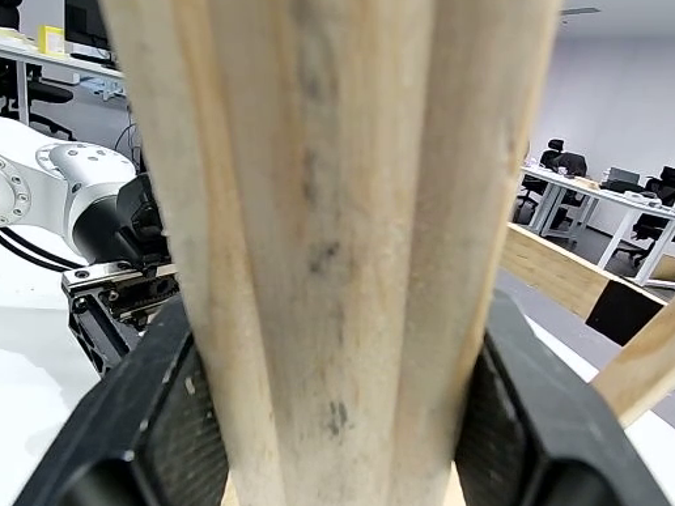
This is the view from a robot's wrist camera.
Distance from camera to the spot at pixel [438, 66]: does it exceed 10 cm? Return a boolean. False
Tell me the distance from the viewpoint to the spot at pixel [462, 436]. 6.7 cm.
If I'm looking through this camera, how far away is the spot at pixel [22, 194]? 27.3 cm.
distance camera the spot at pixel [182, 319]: 6.7 cm.
